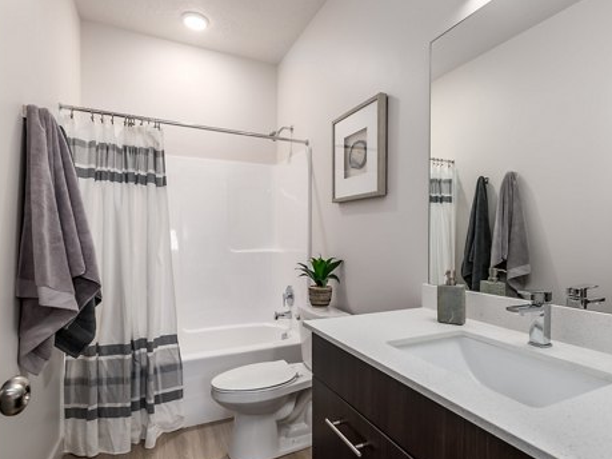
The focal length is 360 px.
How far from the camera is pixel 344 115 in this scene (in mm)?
2040

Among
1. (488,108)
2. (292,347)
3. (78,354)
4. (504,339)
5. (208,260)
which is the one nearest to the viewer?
(504,339)

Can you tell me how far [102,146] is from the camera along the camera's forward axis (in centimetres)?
212

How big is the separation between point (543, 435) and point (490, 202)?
0.87 meters

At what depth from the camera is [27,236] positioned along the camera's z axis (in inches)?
54.8

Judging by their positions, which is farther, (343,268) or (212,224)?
(212,224)

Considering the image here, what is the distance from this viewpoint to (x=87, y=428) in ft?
6.28

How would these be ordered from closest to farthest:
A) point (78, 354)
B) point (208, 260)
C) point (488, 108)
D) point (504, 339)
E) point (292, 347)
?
point (504, 339)
point (488, 108)
point (78, 354)
point (292, 347)
point (208, 260)

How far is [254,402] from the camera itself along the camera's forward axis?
1.74 metres

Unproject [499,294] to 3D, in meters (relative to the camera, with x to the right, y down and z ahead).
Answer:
(0.66, 0.22, 1.17)

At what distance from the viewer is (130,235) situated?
2.11 meters

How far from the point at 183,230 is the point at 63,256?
150cm

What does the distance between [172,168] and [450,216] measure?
88.1 inches

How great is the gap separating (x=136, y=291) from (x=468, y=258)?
1779mm

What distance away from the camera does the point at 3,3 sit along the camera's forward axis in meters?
1.27

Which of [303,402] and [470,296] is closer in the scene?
[470,296]

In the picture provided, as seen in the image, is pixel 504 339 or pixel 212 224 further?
pixel 212 224

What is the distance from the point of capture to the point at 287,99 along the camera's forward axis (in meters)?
2.99

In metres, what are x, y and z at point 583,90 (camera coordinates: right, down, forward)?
(0.76, -0.38, 0.96)

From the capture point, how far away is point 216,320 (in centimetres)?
293

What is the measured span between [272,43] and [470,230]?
2.32 metres

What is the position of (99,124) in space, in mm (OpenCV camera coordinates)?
(-1193, -603, 2143)

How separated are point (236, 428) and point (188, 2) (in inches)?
103
